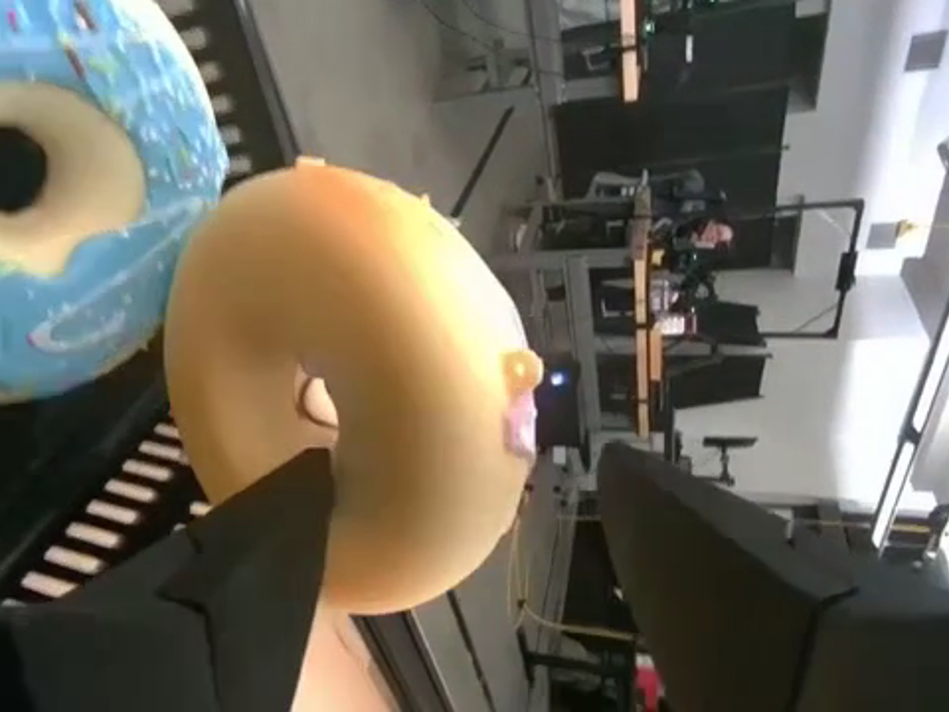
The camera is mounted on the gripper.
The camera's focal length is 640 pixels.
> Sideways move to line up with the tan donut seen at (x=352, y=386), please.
Left: 2.0 centimeters
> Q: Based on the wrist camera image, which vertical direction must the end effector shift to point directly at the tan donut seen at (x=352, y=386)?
Up
